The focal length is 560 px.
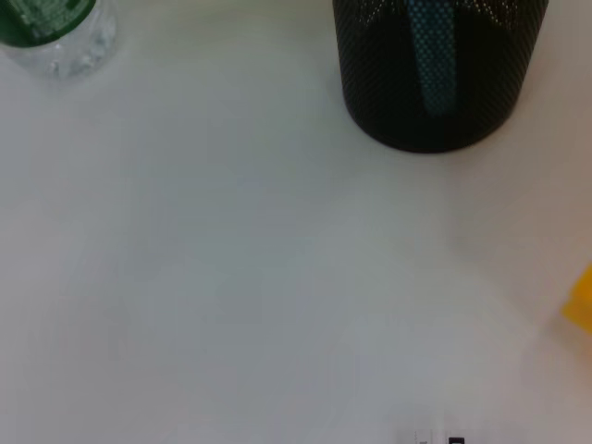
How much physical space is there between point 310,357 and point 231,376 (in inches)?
1.24

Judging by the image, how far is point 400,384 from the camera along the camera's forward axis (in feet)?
0.682

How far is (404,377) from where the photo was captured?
20.9 cm

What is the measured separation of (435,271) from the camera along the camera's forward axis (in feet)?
0.734

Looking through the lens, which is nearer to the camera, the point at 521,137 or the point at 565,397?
the point at 565,397

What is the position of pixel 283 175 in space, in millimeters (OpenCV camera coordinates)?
(-9, -22, 253)

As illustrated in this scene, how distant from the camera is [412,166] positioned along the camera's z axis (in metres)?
0.245

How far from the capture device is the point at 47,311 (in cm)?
24.1

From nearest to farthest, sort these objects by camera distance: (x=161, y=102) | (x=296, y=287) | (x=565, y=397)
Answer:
(x=565, y=397) < (x=296, y=287) < (x=161, y=102)

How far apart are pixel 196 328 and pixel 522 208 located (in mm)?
141

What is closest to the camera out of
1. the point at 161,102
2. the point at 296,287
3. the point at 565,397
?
the point at 565,397

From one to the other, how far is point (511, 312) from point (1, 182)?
238 mm

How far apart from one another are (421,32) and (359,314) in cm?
10.7

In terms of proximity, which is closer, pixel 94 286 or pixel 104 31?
pixel 94 286

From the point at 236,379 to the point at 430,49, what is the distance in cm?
14.3

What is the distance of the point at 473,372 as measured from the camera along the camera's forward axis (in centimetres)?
20.6

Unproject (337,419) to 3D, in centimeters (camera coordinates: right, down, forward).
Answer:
(1.3, 7.2, 20.6)

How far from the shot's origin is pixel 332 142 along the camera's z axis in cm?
25.6

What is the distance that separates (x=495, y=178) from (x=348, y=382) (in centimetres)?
10.5

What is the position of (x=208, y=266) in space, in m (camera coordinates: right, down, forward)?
(-0.040, 0.019, 0.239)

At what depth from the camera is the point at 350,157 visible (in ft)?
0.825

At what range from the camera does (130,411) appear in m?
0.218
